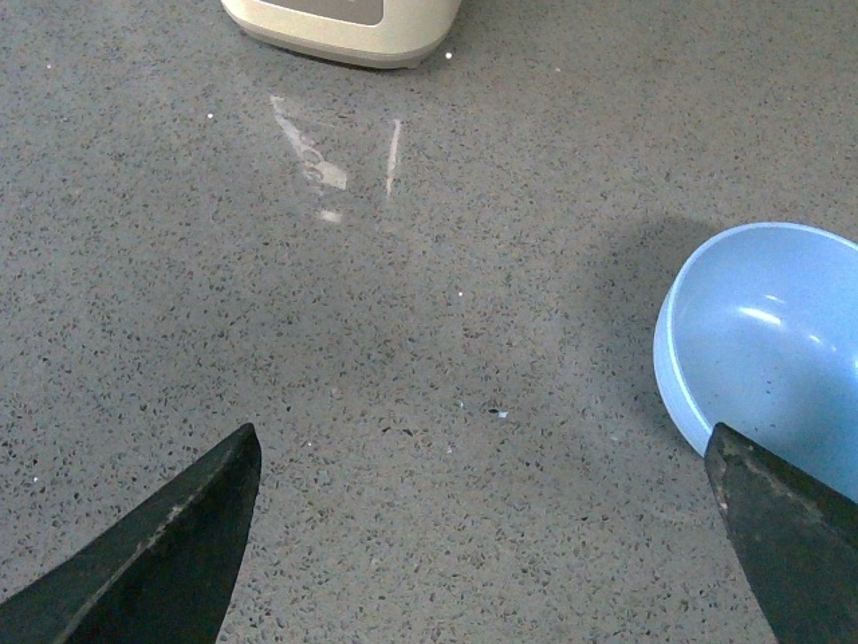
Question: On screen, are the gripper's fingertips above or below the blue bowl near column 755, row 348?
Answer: In the picture, the gripper's fingertips are below the blue bowl near column 755, row 348.

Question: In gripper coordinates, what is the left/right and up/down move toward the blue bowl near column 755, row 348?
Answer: Move the gripper 16.6 cm to the right and 8.1 cm down.

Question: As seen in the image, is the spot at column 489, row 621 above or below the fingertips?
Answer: The spot at column 489, row 621 appears below the fingertips in the image.

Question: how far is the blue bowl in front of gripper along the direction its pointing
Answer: Close to 16.3 cm.

